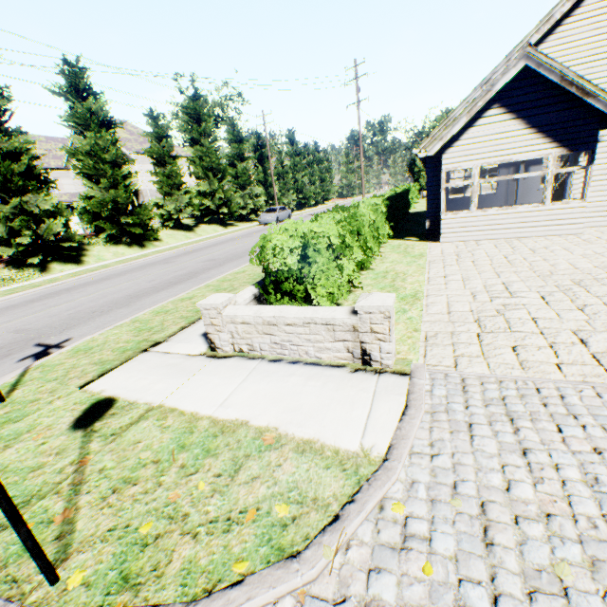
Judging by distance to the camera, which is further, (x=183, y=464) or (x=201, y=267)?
(x=201, y=267)

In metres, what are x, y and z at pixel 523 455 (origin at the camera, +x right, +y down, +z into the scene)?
(1.82, 1.26, 2.52)

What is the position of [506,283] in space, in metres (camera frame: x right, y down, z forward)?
(4.37, -0.44, 6.52)

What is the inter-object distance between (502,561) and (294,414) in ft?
6.52

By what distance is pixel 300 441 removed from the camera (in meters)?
2.93

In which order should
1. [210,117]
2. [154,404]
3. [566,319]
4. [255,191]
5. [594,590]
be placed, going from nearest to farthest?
[594,590], [154,404], [566,319], [210,117], [255,191]

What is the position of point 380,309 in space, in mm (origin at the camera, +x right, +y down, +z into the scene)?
(931, 74, 3654)

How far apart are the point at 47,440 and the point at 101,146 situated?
2186 centimetres

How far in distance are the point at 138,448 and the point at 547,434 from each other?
3906 mm

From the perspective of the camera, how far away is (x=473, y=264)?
820 cm

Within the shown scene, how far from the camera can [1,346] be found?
22.7 feet

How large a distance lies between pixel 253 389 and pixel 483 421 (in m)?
2.54

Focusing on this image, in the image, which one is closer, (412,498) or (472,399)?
(412,498)

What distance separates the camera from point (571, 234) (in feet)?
32.3

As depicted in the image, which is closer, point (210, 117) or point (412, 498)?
point (412, 498)

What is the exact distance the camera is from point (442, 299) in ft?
20.1

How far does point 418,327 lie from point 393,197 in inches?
459

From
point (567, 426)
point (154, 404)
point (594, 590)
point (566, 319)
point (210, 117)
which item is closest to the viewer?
point (594, 590)

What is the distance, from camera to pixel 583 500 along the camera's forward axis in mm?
2131

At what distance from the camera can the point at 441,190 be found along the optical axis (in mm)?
10727

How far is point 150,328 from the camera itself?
6.45m

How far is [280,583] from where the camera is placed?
1868 mm

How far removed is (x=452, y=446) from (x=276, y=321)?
2.60 metres
